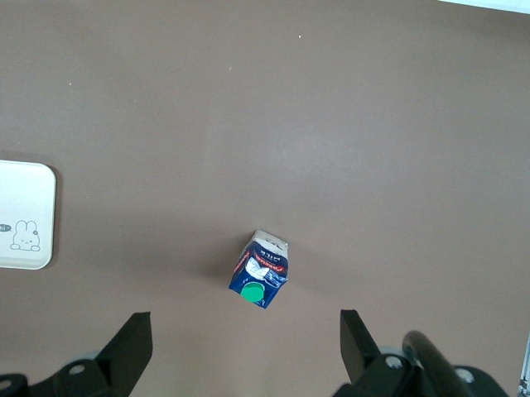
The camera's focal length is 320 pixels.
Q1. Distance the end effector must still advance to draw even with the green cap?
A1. 0.307 meters

